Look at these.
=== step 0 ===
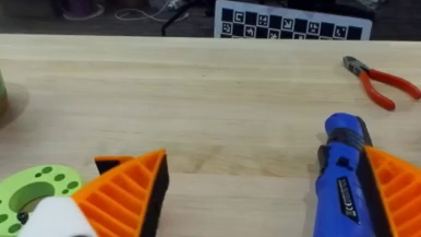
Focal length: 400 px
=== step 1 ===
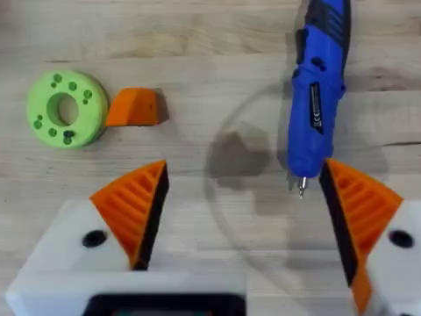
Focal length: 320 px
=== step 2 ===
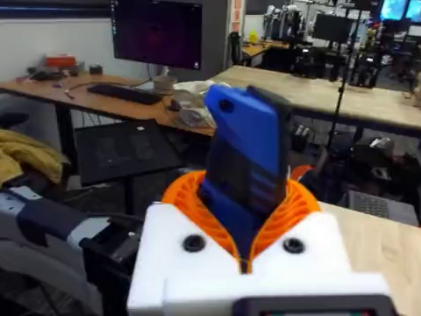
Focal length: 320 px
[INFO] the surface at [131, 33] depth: 184.0 centimeters
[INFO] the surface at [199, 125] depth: 139.5 centimeters
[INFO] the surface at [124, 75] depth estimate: 251.6 centimeters
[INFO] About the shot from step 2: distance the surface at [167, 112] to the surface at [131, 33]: 63.3 centimeters
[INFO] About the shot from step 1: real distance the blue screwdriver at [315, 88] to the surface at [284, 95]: 5.0 centimeters
